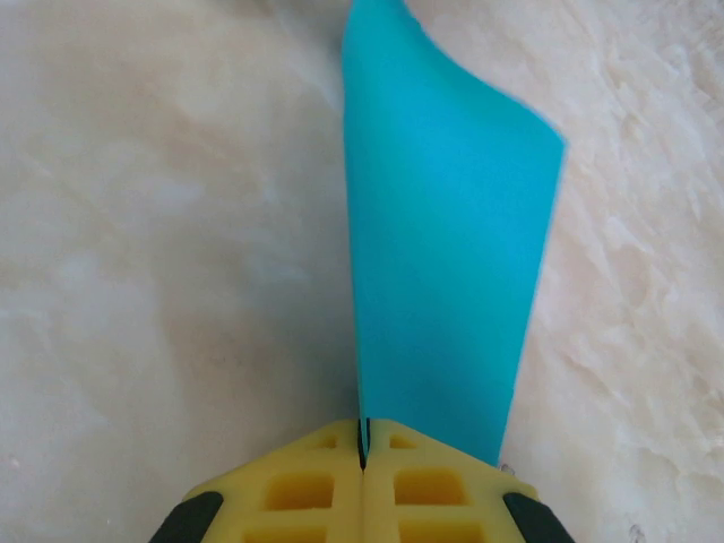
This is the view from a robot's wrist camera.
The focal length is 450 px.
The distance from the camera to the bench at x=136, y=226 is 0.096 m.
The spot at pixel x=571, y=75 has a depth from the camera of 0.188 m.
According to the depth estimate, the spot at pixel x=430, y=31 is 0.156 m from the camera.
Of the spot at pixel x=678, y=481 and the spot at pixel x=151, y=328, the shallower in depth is the spot at pixel x=151, y=328.
